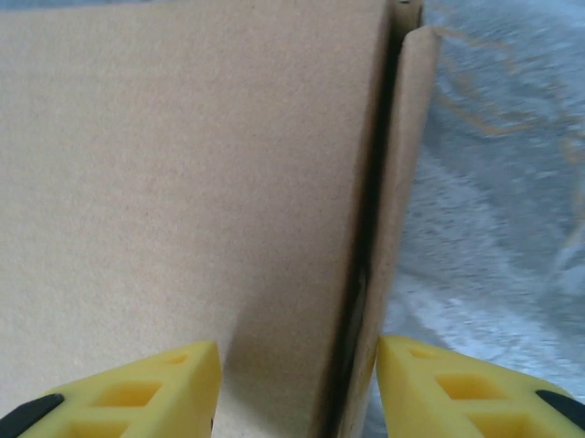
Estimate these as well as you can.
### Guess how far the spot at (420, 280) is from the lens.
13.2 cm

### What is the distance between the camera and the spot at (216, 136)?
11.4 cm

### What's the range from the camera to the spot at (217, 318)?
10.8 cm

